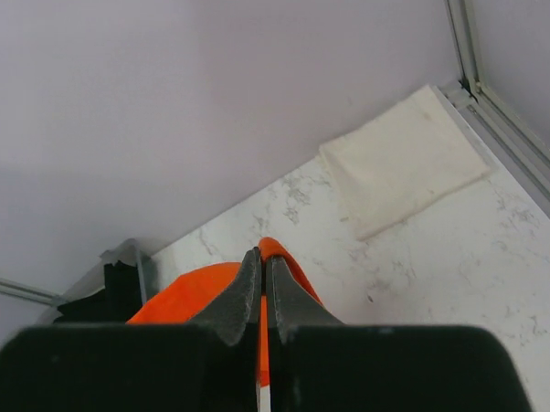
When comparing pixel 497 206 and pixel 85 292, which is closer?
pixel 497 206

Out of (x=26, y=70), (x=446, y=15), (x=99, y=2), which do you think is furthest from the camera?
(x=446, y=15)

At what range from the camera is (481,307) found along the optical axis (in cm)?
49.4

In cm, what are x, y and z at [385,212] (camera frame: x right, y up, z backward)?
(19.2, -1.1, -62.6)

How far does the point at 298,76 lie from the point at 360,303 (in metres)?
0.408

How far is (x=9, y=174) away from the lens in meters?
0.677

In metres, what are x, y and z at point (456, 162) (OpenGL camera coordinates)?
(0.297, 0.072, -0.585)

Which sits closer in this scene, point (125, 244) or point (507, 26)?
point (507, 26)

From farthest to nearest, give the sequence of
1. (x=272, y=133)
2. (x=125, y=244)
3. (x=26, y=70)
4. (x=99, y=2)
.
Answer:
1. (x=125, y=244)
2. (x=272, y=133)
3. (x=26, y=70)
4. (x=99, y=2)

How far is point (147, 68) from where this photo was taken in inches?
22.46

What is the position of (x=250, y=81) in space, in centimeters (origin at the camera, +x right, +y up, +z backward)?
(-4.3, 21.8, -62.6)

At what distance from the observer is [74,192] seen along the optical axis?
741mm

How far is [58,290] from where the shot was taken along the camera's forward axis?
1008 millimetres

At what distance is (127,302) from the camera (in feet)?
2.673

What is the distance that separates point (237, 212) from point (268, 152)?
17.5 cm

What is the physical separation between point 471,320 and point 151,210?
0.673 m

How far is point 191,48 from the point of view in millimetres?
561

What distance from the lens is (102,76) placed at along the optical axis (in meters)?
0.567

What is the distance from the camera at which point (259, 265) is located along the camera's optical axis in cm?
12.4

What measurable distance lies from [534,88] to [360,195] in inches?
11.95

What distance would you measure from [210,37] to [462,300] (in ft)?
1.785

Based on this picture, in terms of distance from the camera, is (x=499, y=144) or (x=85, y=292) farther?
(x=85, y=292)

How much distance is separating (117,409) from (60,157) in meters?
0.759
